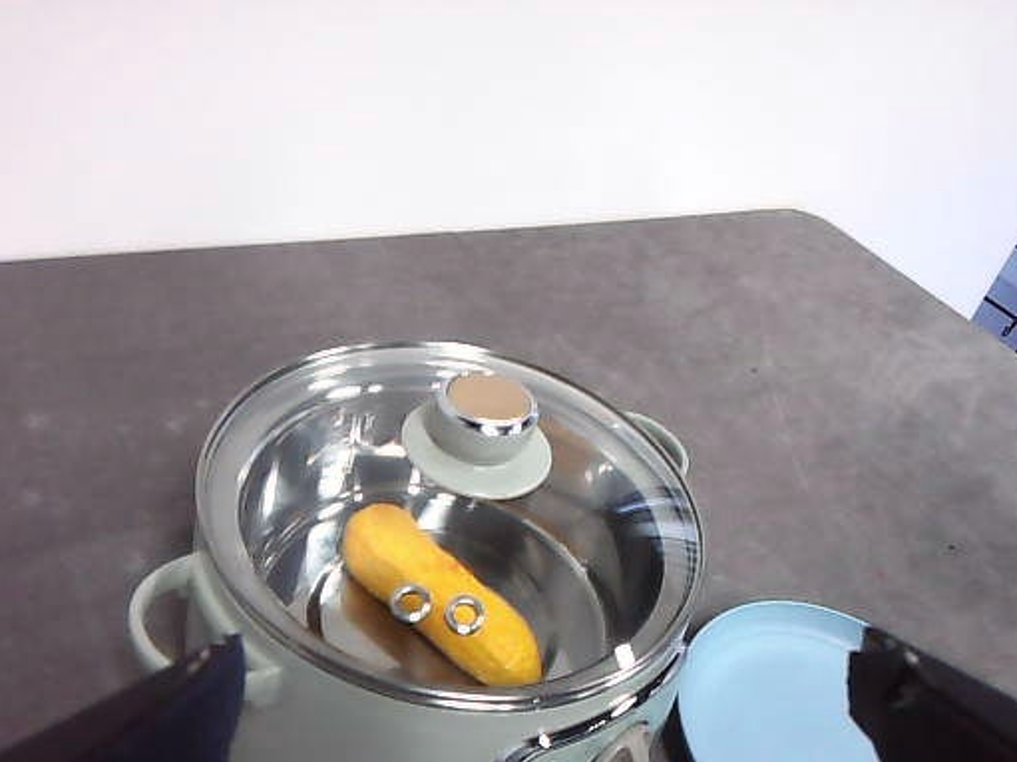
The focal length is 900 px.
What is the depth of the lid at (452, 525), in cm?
42.0
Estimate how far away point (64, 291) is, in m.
0.708
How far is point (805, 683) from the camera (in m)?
0.570
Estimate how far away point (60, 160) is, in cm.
69.9
